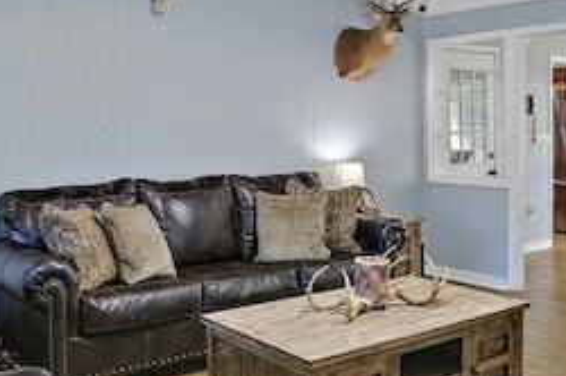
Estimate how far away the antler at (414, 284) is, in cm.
335.9
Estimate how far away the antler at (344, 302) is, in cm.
310.3
